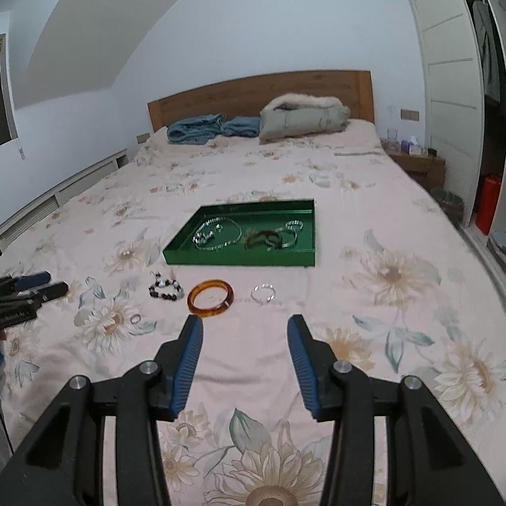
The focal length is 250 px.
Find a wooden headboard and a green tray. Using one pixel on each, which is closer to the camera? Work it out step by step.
Wooden headboard: at (243, 97), depth ≈ 162.2 cm
Green tray: at (272, 214), depth ≈ 60.2 cm
Depths: 60.2 < 162.2
Answer: green tray
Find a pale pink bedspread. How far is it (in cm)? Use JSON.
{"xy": [396, 292], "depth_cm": 32.5}
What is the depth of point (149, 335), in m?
0.346
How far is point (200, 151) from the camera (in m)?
1.504
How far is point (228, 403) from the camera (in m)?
0.249
